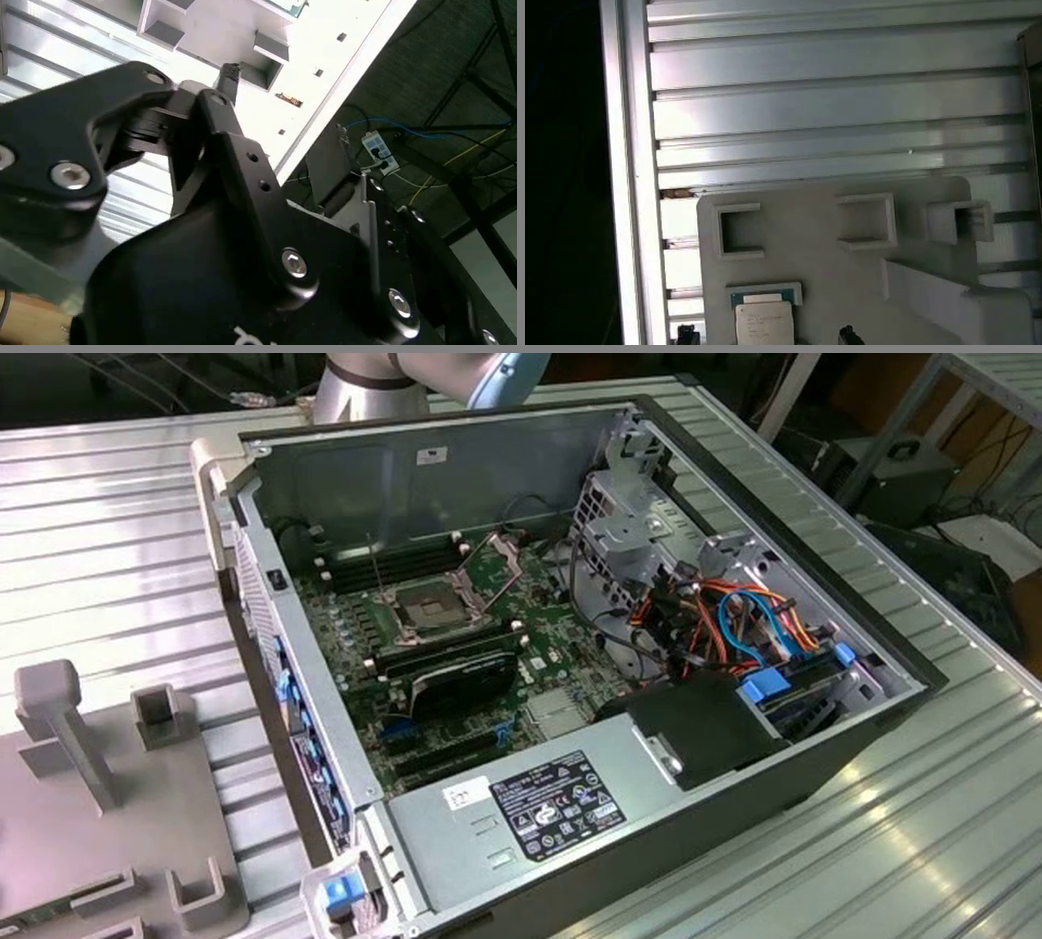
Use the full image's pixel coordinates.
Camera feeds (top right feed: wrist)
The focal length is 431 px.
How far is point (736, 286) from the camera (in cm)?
33.5
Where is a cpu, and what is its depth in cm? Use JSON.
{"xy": [766, 324], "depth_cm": 32.0}
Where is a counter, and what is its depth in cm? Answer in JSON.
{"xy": [820, 55], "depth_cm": 34.6}
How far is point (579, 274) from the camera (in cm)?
115.3
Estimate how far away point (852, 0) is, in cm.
34.7
